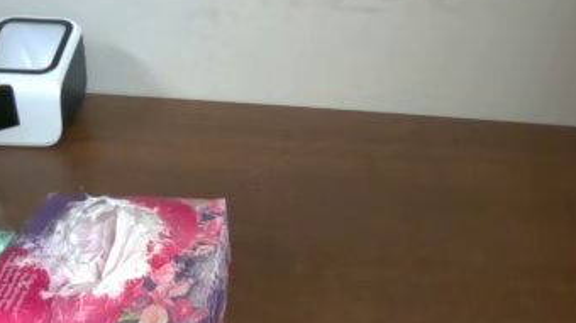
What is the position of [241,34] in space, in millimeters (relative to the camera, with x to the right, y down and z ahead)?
(-50, -137, 596)

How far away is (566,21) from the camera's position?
0.573m

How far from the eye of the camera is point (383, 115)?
2.071 feet

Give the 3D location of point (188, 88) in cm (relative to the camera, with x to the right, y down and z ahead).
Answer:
(-11.3, -8.3, 62.7)

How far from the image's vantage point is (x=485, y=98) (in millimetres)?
621

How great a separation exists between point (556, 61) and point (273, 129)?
0.316 m

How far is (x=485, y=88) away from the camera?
2.020 feet

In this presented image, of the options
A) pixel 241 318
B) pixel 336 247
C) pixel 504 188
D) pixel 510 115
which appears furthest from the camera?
pixel 510 115

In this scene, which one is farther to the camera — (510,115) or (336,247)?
(510,115)

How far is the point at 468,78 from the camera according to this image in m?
0.611

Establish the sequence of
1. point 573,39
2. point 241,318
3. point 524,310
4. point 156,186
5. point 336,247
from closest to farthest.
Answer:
point 241,318 → point 524,310 → point 336,247 → point 156,186 → point 573,39

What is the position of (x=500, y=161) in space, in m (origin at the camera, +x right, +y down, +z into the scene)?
(0.213, 0.000, 0.551)

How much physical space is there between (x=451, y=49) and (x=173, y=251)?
1.375 feet

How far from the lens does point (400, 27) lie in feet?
1.922

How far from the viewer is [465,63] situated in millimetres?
602

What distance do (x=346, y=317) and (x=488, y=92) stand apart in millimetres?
376

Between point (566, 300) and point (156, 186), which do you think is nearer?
point (566, 300)

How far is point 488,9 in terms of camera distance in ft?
1.874

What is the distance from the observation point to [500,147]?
0.579m

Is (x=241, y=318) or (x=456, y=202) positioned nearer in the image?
(x=241, y=318)

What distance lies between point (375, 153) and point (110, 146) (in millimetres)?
257

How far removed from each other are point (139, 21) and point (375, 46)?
0.255 metres

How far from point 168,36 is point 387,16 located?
0.235 m
